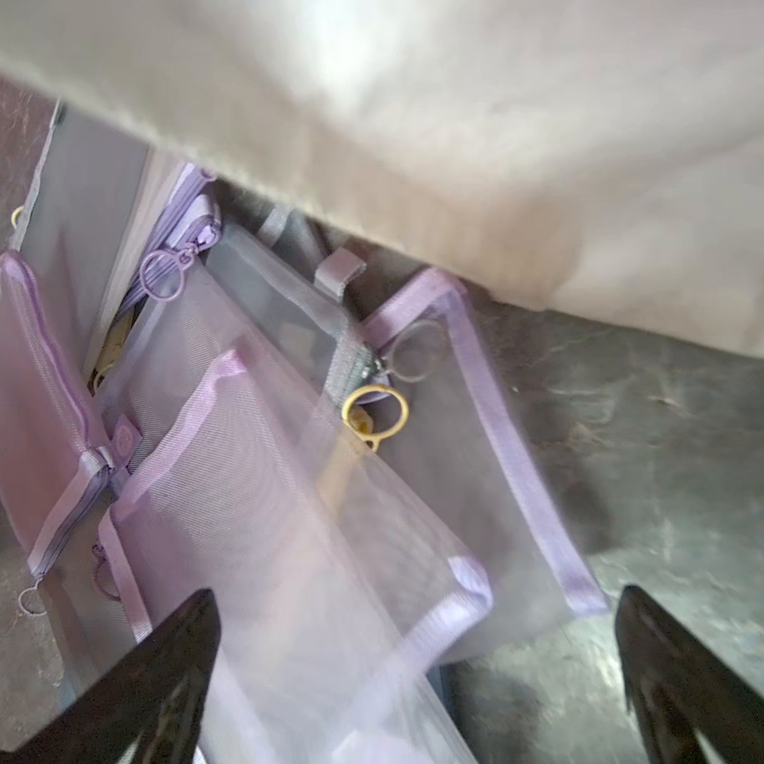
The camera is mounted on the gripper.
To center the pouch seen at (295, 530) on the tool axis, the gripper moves 4.7 cm left and 4.1 cm down.
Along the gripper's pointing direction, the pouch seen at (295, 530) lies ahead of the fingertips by 6.5 cm.
